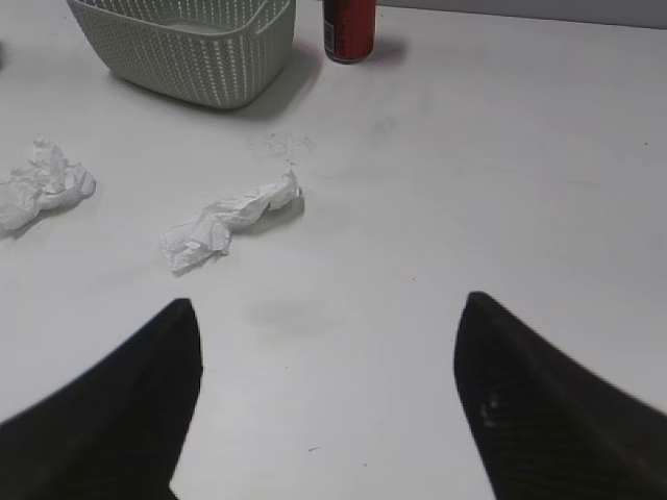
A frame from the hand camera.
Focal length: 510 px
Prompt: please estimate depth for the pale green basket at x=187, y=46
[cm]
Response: It's 44.6 cm away.

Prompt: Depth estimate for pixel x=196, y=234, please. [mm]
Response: That's 393 mm.

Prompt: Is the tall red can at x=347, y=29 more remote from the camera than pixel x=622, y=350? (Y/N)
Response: Y.

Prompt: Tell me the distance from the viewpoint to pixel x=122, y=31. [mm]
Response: Estimated at 475 mm.

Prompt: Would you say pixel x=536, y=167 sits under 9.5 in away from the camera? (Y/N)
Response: N.

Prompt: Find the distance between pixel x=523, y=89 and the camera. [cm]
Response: About 52.1 cm from the camera.

